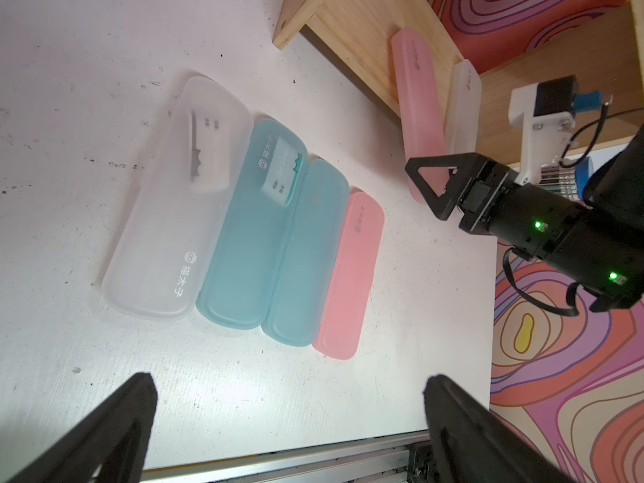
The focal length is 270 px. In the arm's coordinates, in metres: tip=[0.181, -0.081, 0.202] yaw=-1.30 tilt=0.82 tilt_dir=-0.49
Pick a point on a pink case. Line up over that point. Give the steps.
Pink case: pixel (337, 341)
Spot straight below the gripper: (178, 315)
Gap right in the picture ≈ 0.196 m
Gap up in the picture ≈ -0.051 m
Picture right, in the arm's axes = (cos(yaw), sin(yaw)) = (cos(-1.30), sin(-1.30)) = (0.267, -0.964)
Picture up, in the arm's axes = (-sin(yaw), cos(yaw)) = (0.964, 0.267)
Move = gap right × picture right + gap up × picture up = 0.196 × (0.267, -0.964) + (-0.051) × (0.964, 0.267) = (0.003, -0.203) m
Target = tip + move = (0.181, -0.081) + (0.003, -0.203) = (0.184, -0.284) m
Distance to move = √(0.003² + (-0.203)²) = 0.203 m
Already lined up (within 0.02 m)? 0.203 ≥ 0.02, so no
